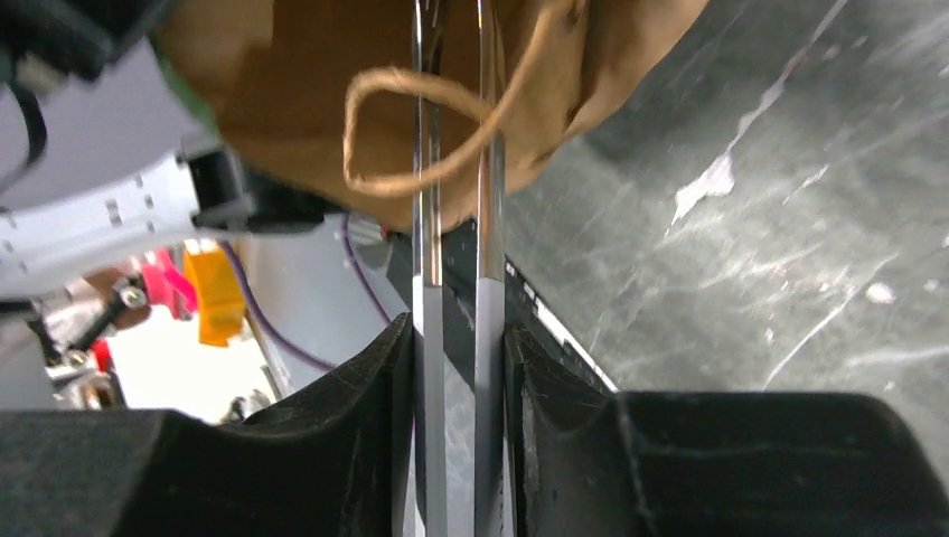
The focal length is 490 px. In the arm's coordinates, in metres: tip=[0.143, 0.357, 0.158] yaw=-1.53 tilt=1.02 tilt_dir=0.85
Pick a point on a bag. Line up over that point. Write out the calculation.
Bag: at (294, 66)
Where the gripper would land: (698, 258)
Gap right in the picture ≈ -0.088 m
Gap up in the picture ≈ 0.084 m
Picture right, in the arm's axes = (cos(yaw), sin(yaw)) = (cos(-1.53), sin(-1.53)) = (0.041, -0.999)
Picture up, in the arm's axes = (-sin(yaw), cos(yaw)) = (0.999, 0.041)
Move = gap right · picture right + gap up · picture up = -0.088 · (0.041, -0.999) + 0.084 · (0.999, 0.041) = (0.080, 0.091) m
Target = tip + move = (0.143, 0.357) + (0.080, 0.091) = (0.223, 0.448) m
Length of the move = √(0.080² + 0.091²) = 0.121 m
Lined up to begin with (within 0.02 m)? 0.121 ≥ 0.02, so no
